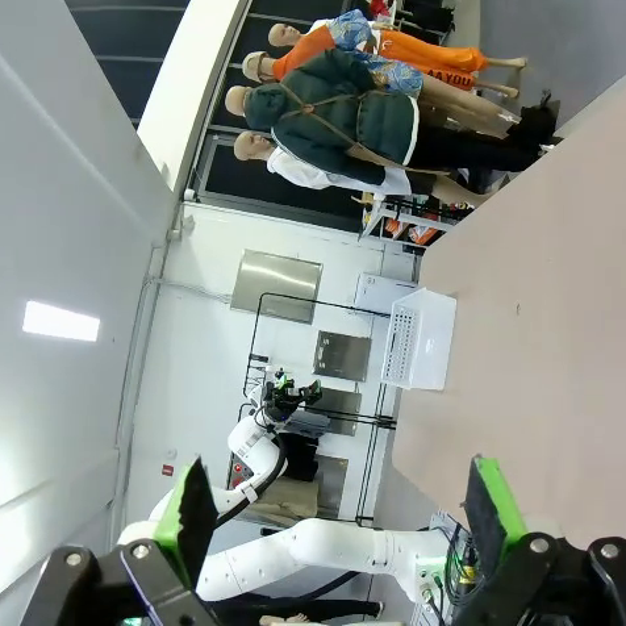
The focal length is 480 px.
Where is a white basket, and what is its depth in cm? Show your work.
Pixel: (420, 330)
Endpoints: (411, 388), (426, 289)
Apparent size = √((426 - 411)² + (388 - 289)²) = 100 px
Real size ≈ 19.9 cm
Depth = focal length × real size / apparent size = 480 × 19.9 / 100 = 95.5 cm
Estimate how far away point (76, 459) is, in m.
2.932
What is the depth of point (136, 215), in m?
3.312
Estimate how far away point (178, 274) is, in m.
4.183
